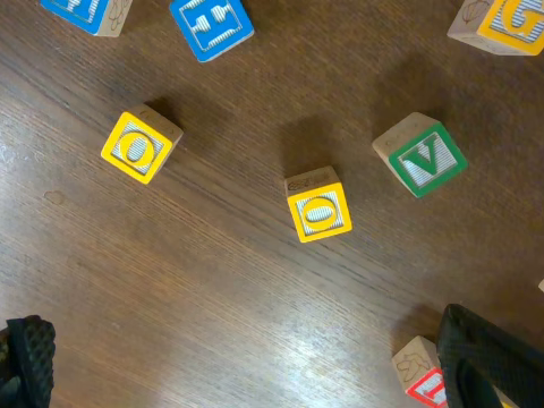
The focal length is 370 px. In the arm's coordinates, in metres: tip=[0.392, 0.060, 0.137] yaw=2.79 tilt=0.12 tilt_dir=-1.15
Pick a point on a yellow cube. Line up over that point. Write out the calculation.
Yellow cube: pixel (507, 27)
Spot straight below the gripper: (251, 174)
Error right in the image ≈ 0.111 m
Error up in the image ≈ 0.082 m
Image right, in the arm's axes = (cos(yaw), sin(yaw)) = (cos(2.79), sin(2.79)) = (-0.939, 0.344)
Image up, in the arm's axes = (-sin(yaw), cos(yaw)) = (-0.344, -0.939)
Move = error right · image right + error up · image up = 0.111 · (-0.939, 0.344) + 0.082 · (-0.344, -0.939) = (-0.132, -0.039) m
Target = tip + move = (0.392, 0.060) + (-0.132, -0.039) = (0.260, 0.021) m
Distance to move = √((-0.132)² + (-0.039)²) = 0.138 m
Already lined up (within 0.02 m)? 0.138 ≥ 0.02, so no
